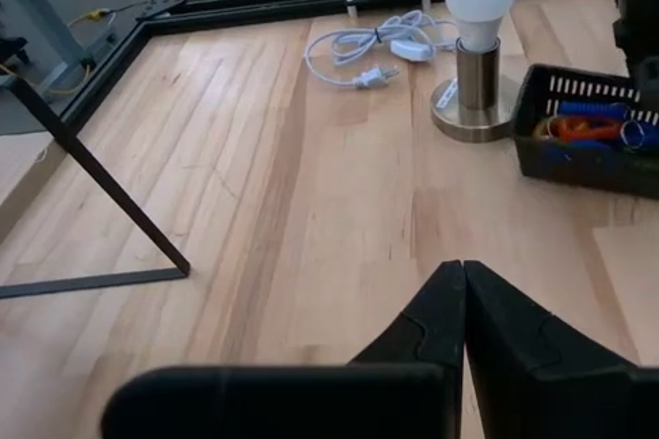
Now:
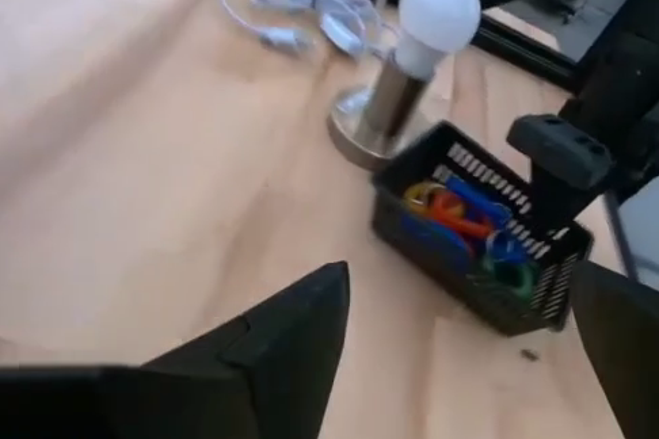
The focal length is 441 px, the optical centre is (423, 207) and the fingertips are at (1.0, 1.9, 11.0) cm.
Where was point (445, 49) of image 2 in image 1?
[498, 15]
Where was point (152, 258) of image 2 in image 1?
[368, 269]
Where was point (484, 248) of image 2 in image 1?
[622, 141]
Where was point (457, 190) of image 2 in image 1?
[573, 111]
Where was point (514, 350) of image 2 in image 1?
out of view
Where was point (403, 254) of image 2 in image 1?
[557, 181]
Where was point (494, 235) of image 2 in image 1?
[623, 128]
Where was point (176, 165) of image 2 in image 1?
[350, 205]
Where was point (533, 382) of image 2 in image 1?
out of view
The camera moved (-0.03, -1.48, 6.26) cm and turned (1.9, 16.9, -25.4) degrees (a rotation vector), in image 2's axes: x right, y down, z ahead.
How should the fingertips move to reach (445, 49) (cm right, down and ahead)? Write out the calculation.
Same point in image 1: (498, 15)
Lens distortion: small, but the shift is too small to rely on once the turn is undone
Depth by eye: about 31.5 cm
Right of the camera = (x - centre x) * depth / focal length = (445 - 423) * 31.5 / 441 = 1.6 cm
Down from the camera = (y - centre y) * depth / focal length = (49 - 207) * 31.5 / 441 = -11.3 cm
Offset = (right, down, depth) - fingertips = (1.6, -11.3, 31.5) - (1.0, 1.9, 11.0) = (0.6, -13.2, 20.5) cm
Between the fingers? no
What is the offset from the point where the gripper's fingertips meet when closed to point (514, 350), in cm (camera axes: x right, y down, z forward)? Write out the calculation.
Same point in image 1: out of view, so can't triangulate
Depth by eye: about 31.3 cm
Right of the camera = (x - centre x) * depth / focal length = (514 - 423) * 31.3 / 441 = 6.5 cm
Down from the camera = (y - centre y) * depth / focal length = (350 - 207) * 31.3 / 441 = 10.1 cm
Offset = (right, down, depth) - fingertips = (6.5, 10.1, 31.3) - (1.0, 1.9, 11.0) = (5.5, 8.2, 20.3) cm
Between the fingers? no
